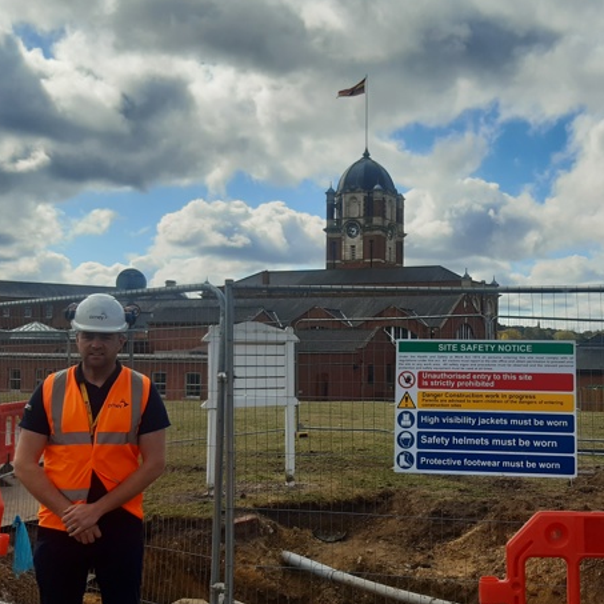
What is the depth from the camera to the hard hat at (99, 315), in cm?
307.0
